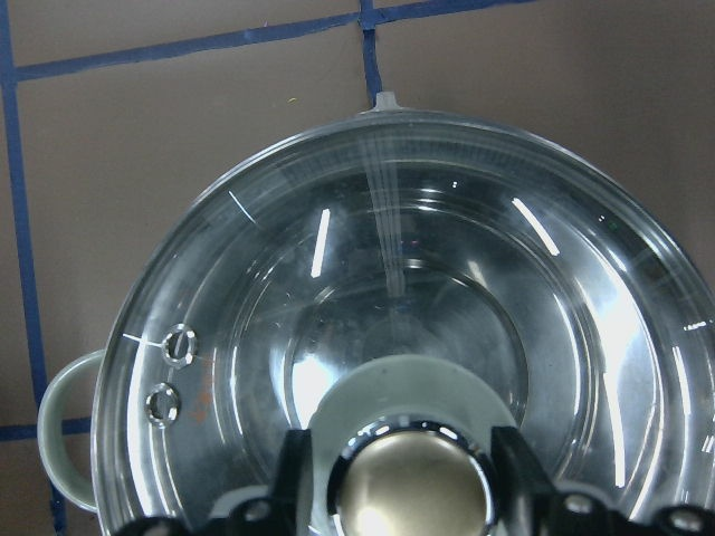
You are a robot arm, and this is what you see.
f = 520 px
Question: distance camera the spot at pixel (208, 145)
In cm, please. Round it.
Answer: I'd estimate 34 cm.

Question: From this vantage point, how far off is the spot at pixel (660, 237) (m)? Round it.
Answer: Roughly 0.19 m.

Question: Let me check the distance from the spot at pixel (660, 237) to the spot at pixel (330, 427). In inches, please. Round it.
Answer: I'd say 5 in.

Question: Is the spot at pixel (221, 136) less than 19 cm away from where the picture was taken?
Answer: No.

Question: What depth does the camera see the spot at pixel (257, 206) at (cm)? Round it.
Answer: It's 22 cm away.

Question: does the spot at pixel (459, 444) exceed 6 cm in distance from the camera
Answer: Yes.

